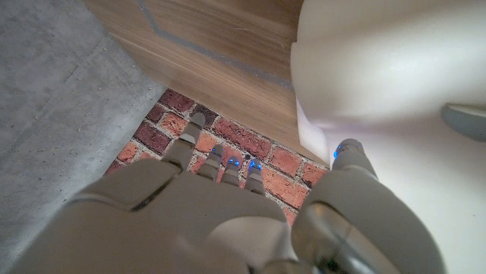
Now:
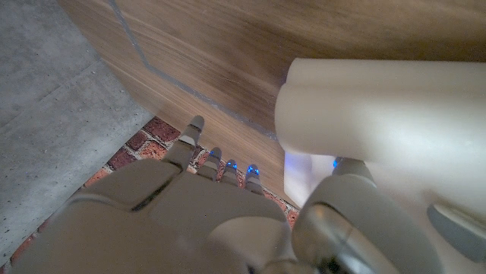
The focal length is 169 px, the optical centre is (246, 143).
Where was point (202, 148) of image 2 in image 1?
[217, 114]
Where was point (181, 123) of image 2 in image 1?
[194, 90]
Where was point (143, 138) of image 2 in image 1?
[160, 110]
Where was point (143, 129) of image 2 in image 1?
[158, 102]
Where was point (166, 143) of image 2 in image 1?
[183, 113]
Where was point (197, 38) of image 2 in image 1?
out of view
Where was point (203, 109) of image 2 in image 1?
[216, 69]
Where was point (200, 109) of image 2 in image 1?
[214, 70]
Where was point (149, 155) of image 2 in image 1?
[169, 126]
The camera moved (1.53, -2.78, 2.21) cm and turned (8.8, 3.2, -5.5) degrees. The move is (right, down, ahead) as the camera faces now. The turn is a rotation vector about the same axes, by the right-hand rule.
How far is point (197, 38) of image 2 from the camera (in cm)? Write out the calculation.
Same point in image 1: out of view, so can't triangulate
Depth by eye: about 19.4 cm
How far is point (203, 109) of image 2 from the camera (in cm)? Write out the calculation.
Same point in image 1: (216, 69)
Lens distortion: small, but non-square pixels can throw off triangulation
Depth by eye: about 33.2 cm
